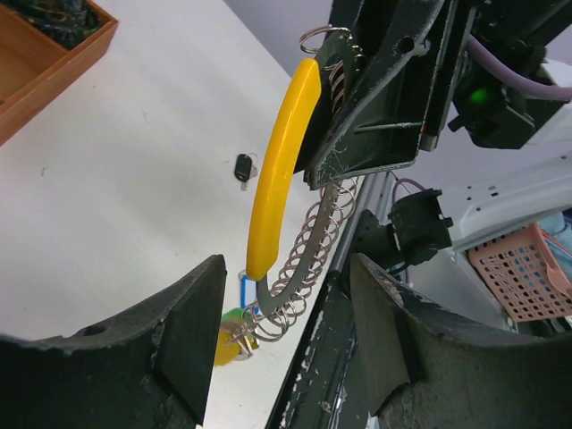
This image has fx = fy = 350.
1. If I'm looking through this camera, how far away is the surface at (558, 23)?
About 22.5 centimeters.
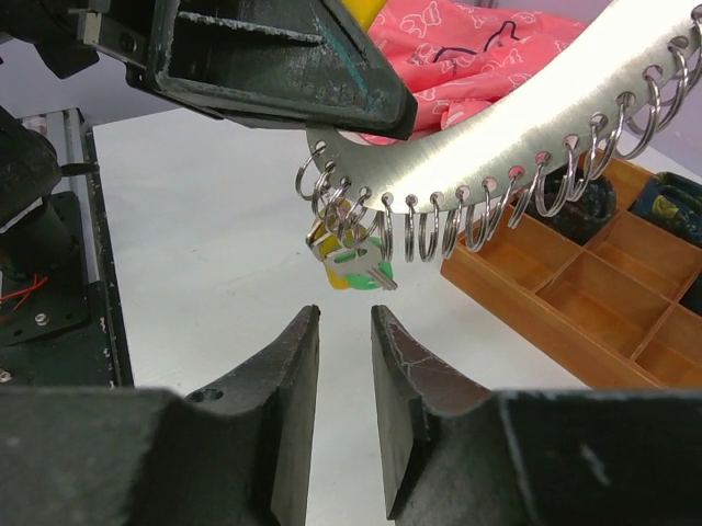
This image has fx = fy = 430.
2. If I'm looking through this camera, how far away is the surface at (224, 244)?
About 45.1 centimeters.
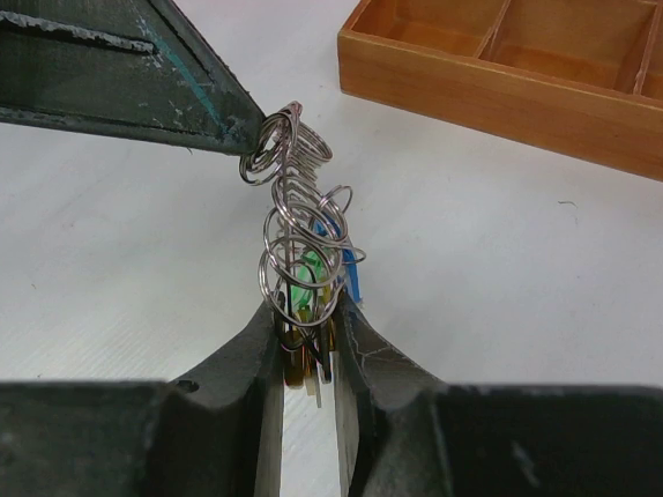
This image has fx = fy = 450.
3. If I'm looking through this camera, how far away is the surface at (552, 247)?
About 25.4 centimeters.
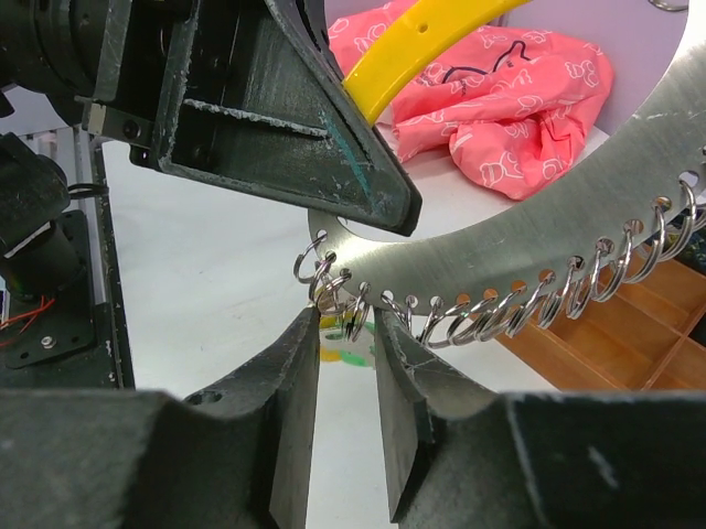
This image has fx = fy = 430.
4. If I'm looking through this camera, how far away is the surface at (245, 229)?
About 49.1 centimeters.
